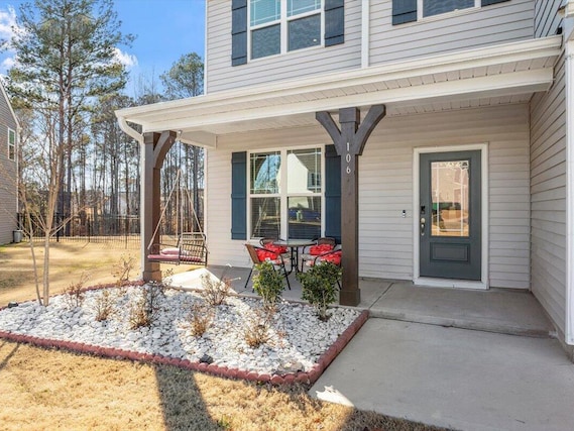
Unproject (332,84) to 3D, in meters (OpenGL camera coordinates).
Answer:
(0.51, 1.48, -4.24)

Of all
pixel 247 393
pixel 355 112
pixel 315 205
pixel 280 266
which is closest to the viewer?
pixel 247 393

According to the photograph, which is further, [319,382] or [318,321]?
[318,321]

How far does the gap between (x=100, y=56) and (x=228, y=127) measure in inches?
508

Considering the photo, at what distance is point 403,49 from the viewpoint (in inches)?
214

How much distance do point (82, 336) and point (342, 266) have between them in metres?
2.79

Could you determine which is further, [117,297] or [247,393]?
[117,297]

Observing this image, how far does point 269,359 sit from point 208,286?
181 cm

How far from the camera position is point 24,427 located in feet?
7.20

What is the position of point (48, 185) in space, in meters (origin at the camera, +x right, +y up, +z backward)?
(-2.91, 0.37, -4.56)

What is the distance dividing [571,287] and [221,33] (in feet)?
21.5

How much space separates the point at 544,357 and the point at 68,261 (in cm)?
944

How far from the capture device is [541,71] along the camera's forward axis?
363cm

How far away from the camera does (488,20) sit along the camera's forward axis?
4.96 m

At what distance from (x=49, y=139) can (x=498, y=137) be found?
19.0 ft

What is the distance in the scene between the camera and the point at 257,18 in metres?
6.56

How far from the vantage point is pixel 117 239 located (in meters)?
14.1

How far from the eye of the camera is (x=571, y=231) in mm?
2966

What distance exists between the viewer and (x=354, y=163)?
14.2ft

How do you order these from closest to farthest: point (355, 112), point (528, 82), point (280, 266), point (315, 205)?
point (528, 82) < point (355, 112) < point (280, 266) < point (315, 205)

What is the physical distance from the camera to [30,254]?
1011 centimetres

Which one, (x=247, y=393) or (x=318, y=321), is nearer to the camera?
(x=247, y=393)

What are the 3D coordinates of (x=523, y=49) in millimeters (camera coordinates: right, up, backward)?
(2117, 1485, -3402)
